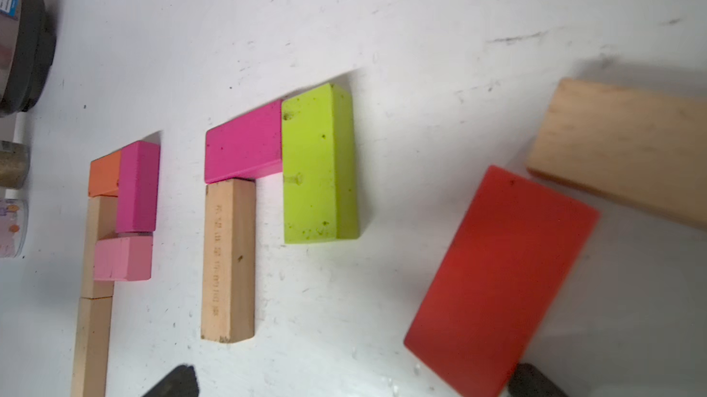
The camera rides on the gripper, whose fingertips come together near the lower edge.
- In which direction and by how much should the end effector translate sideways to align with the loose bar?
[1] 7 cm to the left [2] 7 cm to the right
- 2
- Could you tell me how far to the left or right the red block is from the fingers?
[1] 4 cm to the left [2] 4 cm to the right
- 2
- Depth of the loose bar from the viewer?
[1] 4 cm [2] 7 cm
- 2
